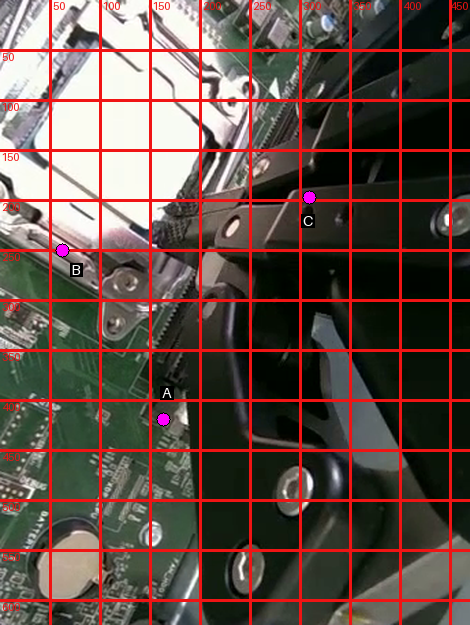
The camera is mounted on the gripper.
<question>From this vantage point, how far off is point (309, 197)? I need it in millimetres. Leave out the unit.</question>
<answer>93</answer>
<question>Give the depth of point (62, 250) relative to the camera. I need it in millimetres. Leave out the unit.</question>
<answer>148</answer>
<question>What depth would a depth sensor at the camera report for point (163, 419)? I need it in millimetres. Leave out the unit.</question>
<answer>177</answer>
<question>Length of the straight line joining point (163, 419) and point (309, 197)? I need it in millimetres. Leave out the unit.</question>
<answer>107</answer>
